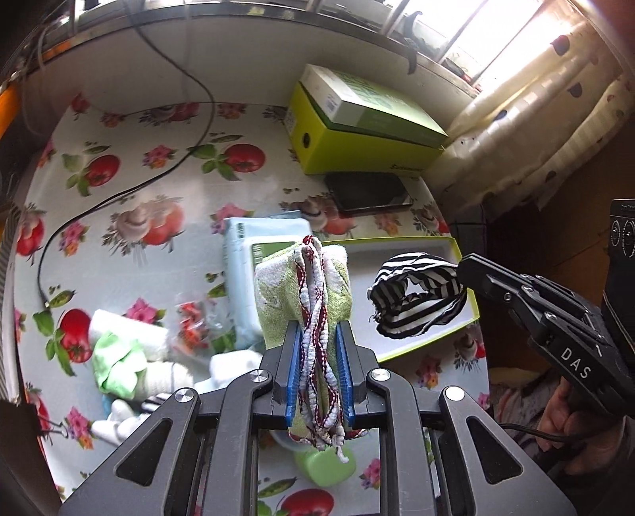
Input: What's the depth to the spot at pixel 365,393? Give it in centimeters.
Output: It's roughly 7.4 cm from the lens.
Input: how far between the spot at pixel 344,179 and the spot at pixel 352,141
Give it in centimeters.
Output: 7.3 cm or so.
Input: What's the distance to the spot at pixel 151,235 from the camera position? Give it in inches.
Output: The camera is 10.0 in from the spot at pixel 151,235.
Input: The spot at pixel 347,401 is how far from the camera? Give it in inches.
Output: Looks like 2.8 in.
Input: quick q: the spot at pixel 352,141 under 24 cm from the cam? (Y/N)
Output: N
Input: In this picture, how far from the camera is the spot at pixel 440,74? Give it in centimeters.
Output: Somewhere near 35.3 cm.
